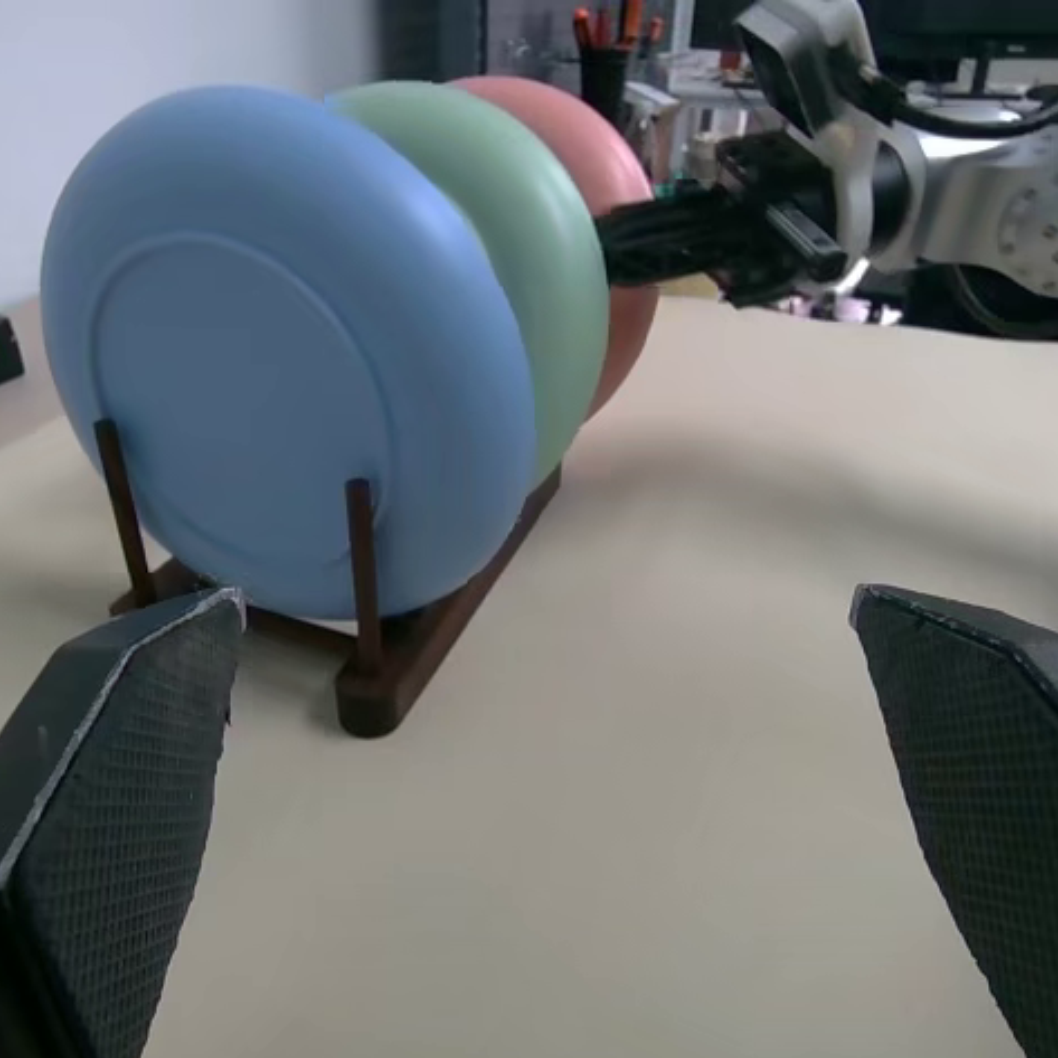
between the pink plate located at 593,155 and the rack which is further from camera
pink plate
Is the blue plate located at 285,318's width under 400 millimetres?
yes
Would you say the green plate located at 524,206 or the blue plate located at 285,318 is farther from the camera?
green plate
